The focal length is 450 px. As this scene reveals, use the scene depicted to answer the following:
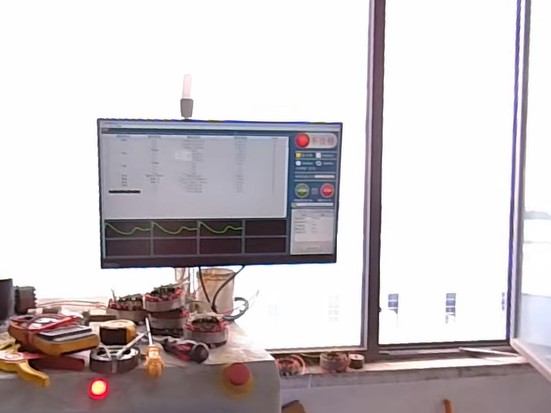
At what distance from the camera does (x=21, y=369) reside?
645 mm

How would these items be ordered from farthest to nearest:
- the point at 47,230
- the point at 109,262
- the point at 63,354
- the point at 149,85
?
the point at 149,85 → the point at 47,230 → the point at 109,262 → the point at 63,354

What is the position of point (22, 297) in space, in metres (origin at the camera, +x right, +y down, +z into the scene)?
(-0.588, 0.213, 0.987)

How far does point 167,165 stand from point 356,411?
1.133 meters

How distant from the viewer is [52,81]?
60.89 inches

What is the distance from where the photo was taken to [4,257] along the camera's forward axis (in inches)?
56.16

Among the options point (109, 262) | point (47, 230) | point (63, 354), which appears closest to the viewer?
point (63, 354)

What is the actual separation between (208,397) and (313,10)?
4.883 feet

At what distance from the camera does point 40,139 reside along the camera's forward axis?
1.516m

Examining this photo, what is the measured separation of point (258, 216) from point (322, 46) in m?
1.040

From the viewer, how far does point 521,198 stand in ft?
5.755

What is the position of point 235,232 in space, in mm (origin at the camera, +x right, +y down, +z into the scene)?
(-86, 54, 916)

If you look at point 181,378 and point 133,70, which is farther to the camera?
point 133,70

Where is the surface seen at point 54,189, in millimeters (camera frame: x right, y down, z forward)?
(-801, -60, 1556)

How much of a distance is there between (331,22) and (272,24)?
223 mm

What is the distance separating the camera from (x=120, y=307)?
96.4cm

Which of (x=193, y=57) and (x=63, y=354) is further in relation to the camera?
(x=193, y=57)

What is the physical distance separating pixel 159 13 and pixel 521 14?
132.5 cm

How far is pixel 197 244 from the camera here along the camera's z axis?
0.902 meters

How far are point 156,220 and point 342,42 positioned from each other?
3.790 ft

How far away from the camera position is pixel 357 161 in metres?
1.718

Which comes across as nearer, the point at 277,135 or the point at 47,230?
the point at 277,135

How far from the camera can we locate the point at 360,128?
1.688 metres
